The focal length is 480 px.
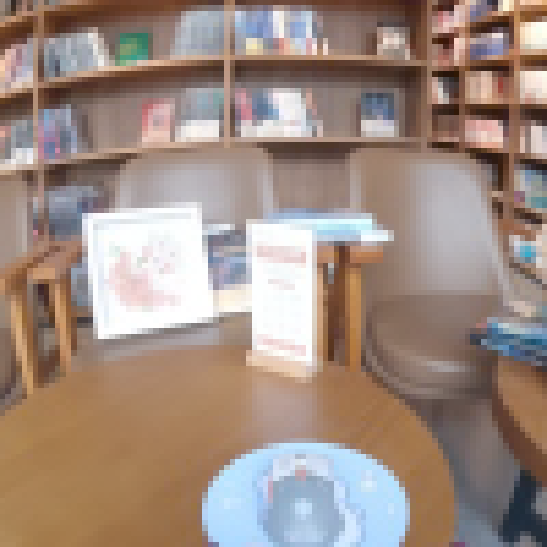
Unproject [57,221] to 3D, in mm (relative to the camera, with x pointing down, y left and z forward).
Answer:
(-274, 982, 2019)

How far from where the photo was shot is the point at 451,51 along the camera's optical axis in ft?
12.650

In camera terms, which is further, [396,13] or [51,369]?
[396,13]

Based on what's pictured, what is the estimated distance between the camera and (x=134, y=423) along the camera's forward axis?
57.1cm

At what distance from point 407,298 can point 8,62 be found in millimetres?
2023

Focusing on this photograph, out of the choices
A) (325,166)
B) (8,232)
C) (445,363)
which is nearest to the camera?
(445,363)

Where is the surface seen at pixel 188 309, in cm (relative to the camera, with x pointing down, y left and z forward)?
(7.6, 19.7, 109.7)

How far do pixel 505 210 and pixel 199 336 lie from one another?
2.712 meters

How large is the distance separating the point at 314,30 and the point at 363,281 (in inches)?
49.19

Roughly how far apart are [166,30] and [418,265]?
1683mm

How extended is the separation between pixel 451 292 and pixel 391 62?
1205 mm

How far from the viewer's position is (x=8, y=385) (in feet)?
3.158

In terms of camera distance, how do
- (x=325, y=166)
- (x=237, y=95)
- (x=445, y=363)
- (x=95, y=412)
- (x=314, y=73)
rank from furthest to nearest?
(x=325, y=166) → (x=314, y=73) → (x=237, y=95) → (x=445, y=363) → (x=95, y=412)

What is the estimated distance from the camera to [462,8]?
326.5 centimetres

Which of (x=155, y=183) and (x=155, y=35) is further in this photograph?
(x=155, y=35)

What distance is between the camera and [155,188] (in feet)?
4.121

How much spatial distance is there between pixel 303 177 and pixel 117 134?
37.08 inches

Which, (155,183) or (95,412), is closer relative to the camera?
(95,412)

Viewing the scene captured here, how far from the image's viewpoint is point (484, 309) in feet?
3.840

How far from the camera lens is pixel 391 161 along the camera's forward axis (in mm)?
1319

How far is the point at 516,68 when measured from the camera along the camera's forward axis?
2.689 metres

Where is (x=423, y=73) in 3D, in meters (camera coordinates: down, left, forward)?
(-0.932, -0.632, 1.962)

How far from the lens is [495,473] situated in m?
1.179
